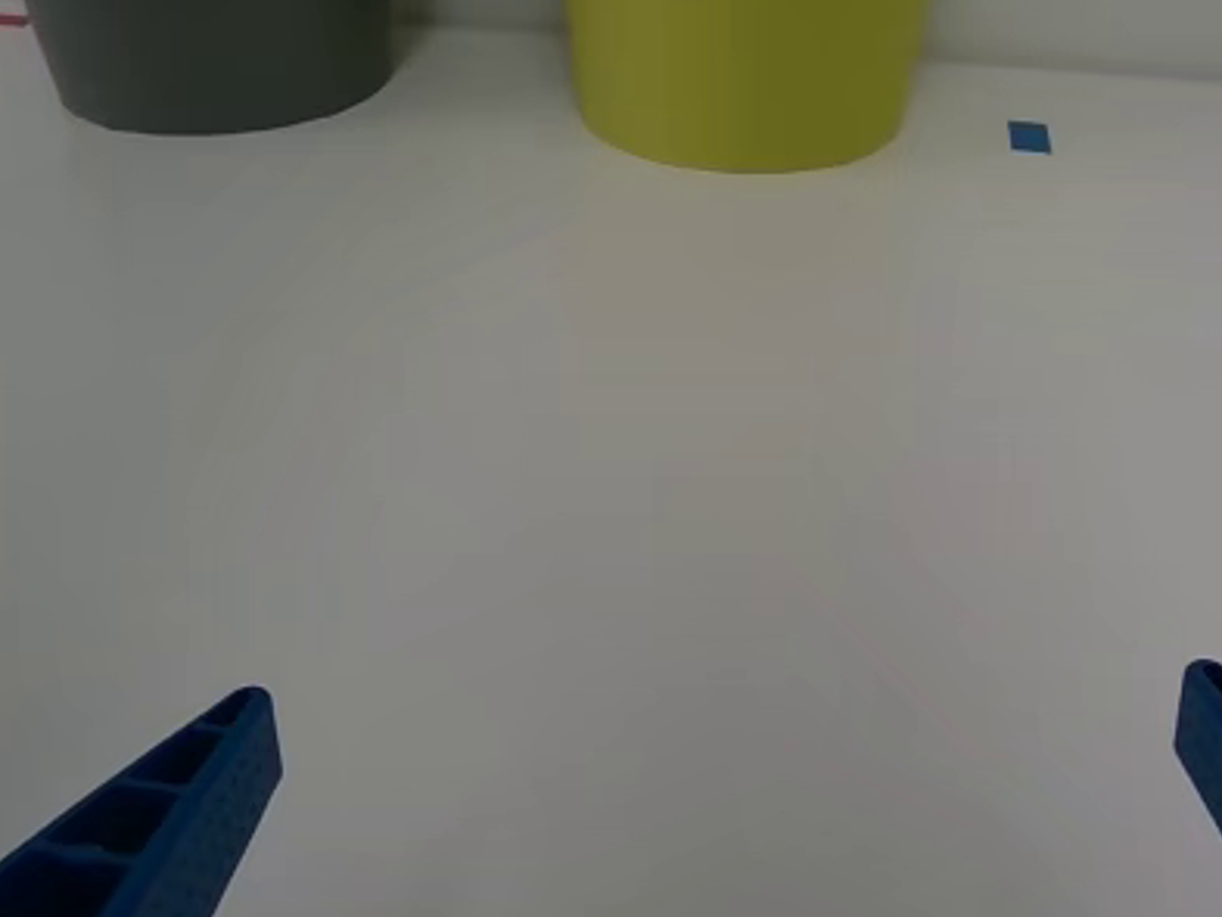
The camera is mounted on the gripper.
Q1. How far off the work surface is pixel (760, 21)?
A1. 6.9 cm

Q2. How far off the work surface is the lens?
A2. 22.0 cm

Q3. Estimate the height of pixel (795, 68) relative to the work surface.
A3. 4.9 cm

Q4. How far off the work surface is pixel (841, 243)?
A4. 0.0 cm

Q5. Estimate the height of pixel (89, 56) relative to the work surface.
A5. 3.4 cm

